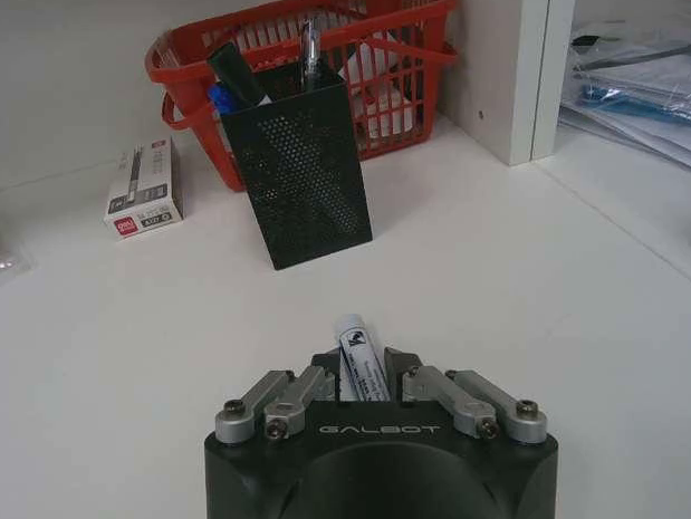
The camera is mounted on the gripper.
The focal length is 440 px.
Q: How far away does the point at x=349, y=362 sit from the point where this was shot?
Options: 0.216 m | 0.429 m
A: 0.216 m
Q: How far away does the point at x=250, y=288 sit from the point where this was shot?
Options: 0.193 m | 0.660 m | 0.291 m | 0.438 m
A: 0.291 m
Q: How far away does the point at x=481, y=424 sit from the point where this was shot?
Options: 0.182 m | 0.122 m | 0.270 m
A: 0.122 m
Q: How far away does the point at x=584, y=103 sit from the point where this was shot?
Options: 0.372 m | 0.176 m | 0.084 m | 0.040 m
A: 0.372 m
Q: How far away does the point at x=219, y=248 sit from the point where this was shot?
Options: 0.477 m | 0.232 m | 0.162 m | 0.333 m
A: 0.333 m
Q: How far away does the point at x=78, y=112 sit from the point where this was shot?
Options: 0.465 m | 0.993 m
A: 0.465 m
